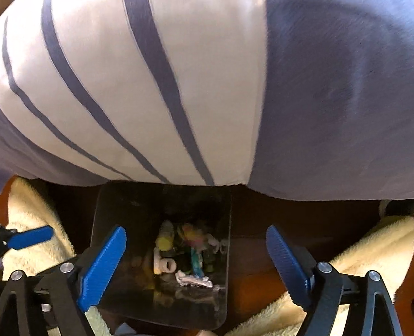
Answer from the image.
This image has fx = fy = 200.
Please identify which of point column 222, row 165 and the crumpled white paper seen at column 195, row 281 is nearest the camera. point column 222, row 165
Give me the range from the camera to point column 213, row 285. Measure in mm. ~352 mm
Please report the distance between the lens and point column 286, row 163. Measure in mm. ~145 mm
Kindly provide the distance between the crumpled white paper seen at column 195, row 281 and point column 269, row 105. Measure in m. ~0.387 m
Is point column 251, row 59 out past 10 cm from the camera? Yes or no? no
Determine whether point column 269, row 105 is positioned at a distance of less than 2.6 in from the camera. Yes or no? no
